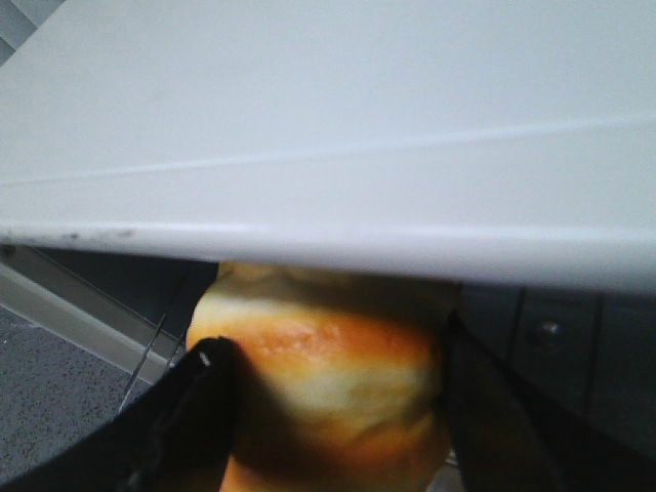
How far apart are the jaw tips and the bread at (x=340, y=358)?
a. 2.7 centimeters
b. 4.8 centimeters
a
